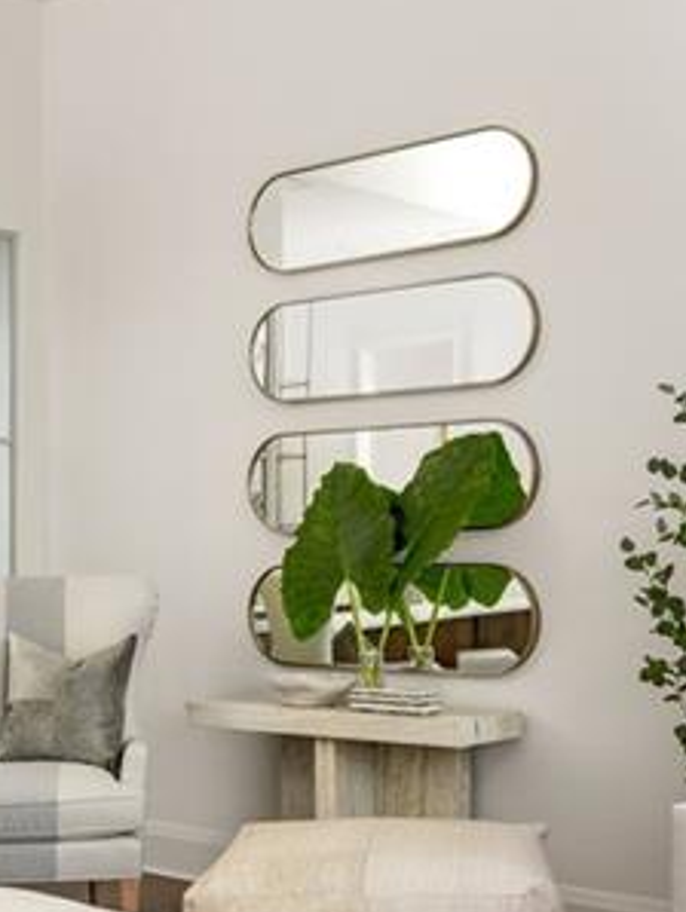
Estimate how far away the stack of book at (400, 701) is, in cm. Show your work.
Edges: (345, 697), (444, 702)
True span ≈ 27.2 cm
Span in the image = √((444 - 345)² + (702 - 697)²) = 99 px
Focal length ≈ 1670 px
Distance from the camera = focal length · true span / span in the image = 1670 · 27.2 / 99 = 458.8 cm
